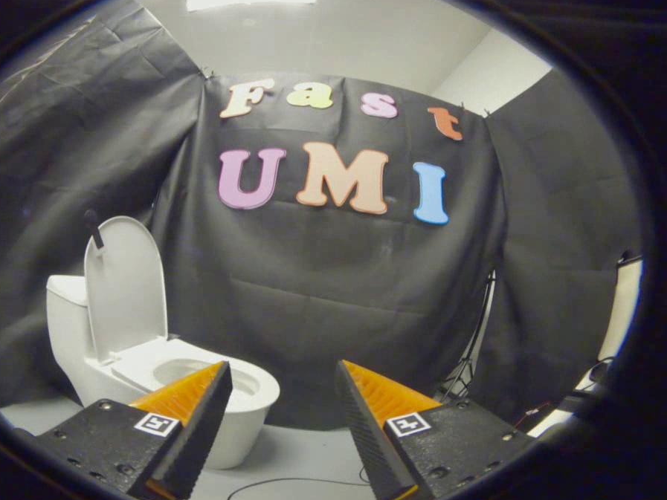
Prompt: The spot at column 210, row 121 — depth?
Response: 81.6 centimetres

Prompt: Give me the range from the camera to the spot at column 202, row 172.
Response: 77.0 centimetres

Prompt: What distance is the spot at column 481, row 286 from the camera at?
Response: 86.0 centimetres

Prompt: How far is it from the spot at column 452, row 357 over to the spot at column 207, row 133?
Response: 151.1 centimetres

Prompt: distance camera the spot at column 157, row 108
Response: 65.0 centimetres

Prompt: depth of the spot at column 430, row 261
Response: 82.5 centimetres

